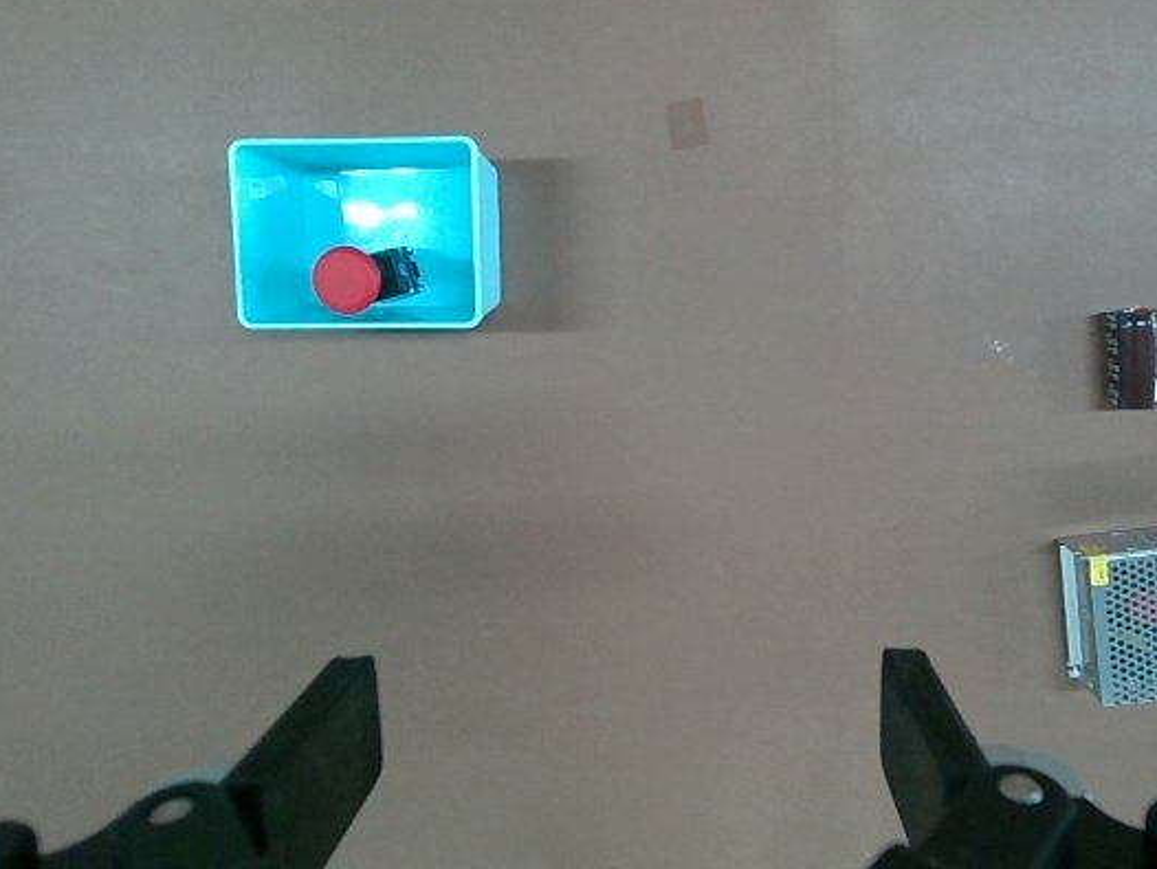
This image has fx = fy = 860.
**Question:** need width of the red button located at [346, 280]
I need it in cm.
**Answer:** Approximately 3.7 cm.

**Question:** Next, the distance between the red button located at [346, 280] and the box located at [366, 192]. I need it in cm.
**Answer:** The distance is about 10.4 cm.

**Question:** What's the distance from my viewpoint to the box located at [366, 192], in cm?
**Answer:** Maybe 55.5 cm.

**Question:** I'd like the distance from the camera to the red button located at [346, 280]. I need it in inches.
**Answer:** Around 18.7 in.

